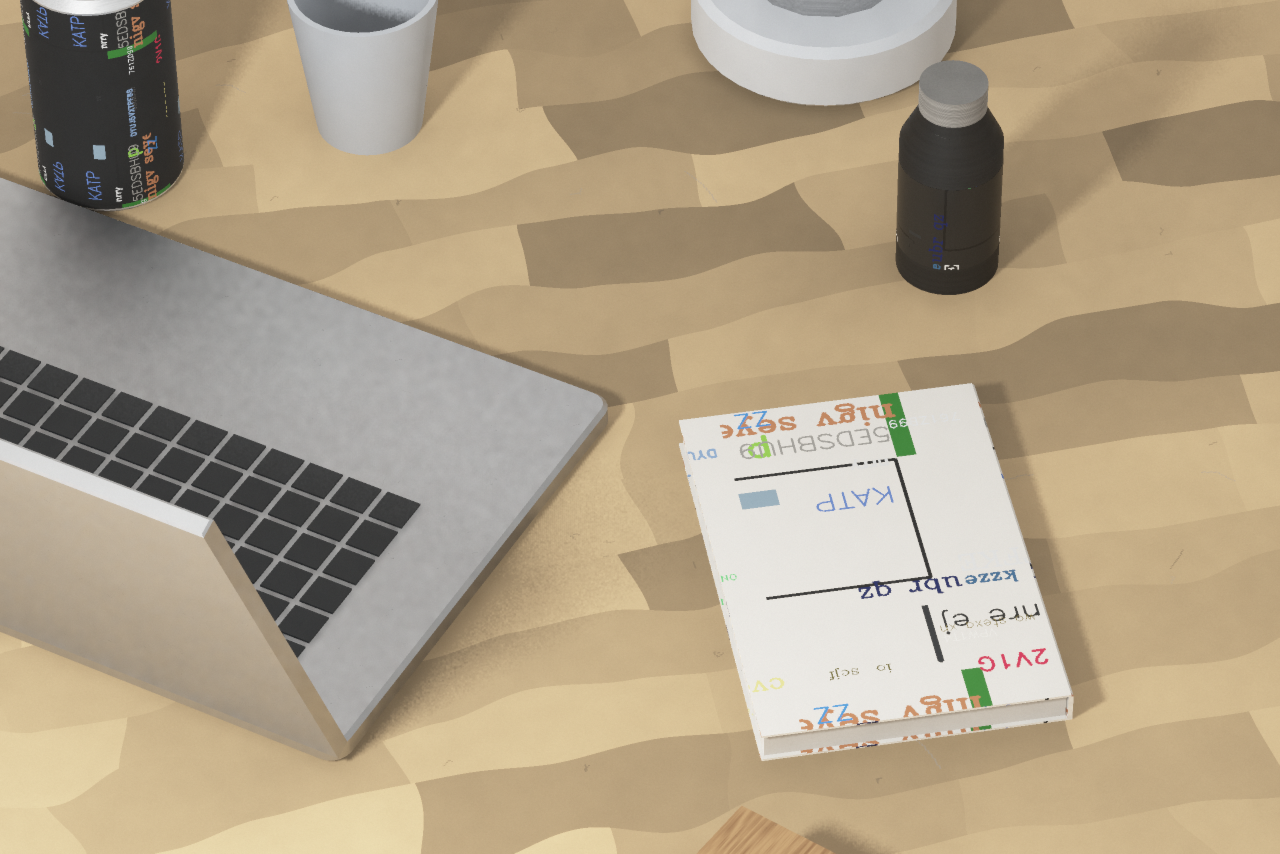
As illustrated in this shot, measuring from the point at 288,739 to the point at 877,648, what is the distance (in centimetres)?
24.4

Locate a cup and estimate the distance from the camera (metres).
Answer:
(366, 69), 2.501 metres

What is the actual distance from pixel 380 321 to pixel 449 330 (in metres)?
0.033

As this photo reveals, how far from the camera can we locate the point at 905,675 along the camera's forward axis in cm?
228.4

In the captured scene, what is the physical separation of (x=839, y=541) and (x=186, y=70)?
44.0 cm

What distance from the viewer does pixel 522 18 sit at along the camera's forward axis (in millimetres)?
2615

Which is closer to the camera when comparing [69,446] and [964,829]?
[964,829]

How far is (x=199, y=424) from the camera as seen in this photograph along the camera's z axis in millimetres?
2399

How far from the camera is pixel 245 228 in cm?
251.0

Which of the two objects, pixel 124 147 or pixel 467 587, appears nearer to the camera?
pixel 467 587

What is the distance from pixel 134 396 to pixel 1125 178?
464mm

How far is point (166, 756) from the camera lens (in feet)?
7.465

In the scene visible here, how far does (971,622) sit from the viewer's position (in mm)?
2306

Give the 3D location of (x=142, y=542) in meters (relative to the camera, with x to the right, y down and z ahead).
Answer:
(-0.189, 0.044, 2.119)

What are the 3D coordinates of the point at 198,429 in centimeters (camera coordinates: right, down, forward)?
(-18.9, 0.1, 239.6)

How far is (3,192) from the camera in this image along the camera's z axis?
2.511m

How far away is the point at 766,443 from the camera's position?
2.384m
